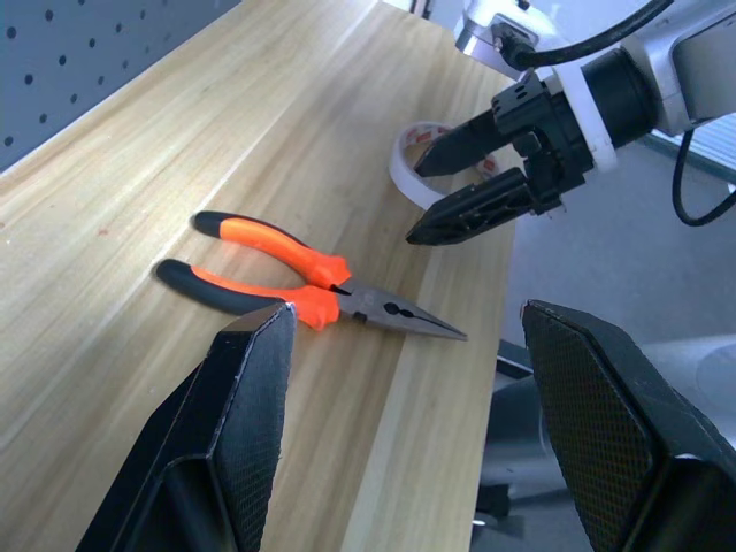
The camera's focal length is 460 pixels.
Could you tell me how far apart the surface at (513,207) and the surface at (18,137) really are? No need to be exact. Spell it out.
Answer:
Two hundred seventy-nine millimetres
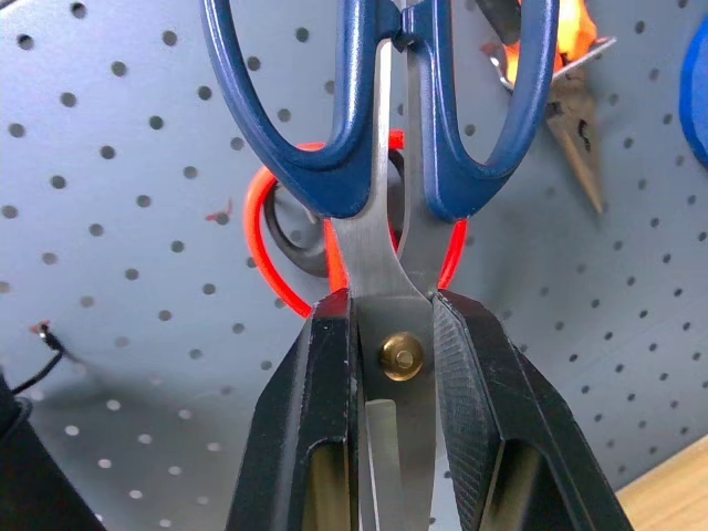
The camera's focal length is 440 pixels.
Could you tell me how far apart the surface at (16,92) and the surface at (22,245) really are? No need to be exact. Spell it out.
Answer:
Sixty-seven millimetres
